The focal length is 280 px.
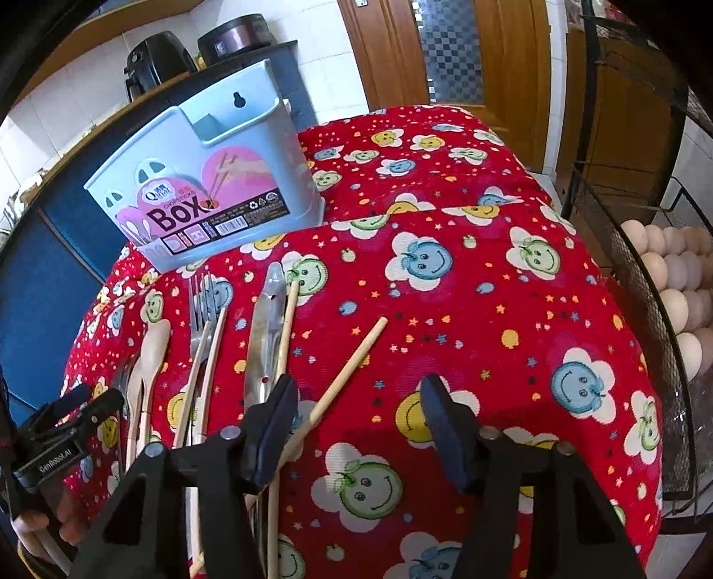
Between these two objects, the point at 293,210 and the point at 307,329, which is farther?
the point at 293,210

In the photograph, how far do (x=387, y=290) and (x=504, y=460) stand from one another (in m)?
0.108

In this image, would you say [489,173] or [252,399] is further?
[489,173]

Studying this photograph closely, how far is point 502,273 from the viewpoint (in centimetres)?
13.8

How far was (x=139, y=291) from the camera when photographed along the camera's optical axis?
0.225 m

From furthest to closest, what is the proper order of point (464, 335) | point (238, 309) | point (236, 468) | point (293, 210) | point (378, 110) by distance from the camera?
point (378, 110)
point (293, 210)
point (238, 309)
point (464, 335)
point (236, 468)

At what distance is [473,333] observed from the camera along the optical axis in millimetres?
122

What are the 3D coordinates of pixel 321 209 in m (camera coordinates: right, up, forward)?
(-0.030, 0.069, 0.230)

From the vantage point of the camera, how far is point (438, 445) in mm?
82

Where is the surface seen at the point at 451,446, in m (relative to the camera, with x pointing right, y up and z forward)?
(0.030, -0.048, 0.072)

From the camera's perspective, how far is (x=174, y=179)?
0.502ft

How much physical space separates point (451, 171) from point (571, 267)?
135 millimetres

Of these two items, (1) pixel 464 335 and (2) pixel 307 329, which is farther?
(2) pixel 307 329

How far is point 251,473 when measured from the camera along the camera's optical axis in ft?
0.186

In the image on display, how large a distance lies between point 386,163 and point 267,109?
0.437 ft

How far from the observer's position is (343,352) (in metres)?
0.137

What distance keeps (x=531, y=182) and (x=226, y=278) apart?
26.1cm

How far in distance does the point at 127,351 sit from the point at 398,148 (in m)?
0.350

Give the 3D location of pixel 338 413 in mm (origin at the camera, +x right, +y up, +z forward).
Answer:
(-8, -56, 116)

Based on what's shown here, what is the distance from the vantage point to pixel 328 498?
0.306ft

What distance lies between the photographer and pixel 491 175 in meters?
0.201

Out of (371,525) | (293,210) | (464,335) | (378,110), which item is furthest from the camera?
(378,110)

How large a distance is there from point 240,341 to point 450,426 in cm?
13.4
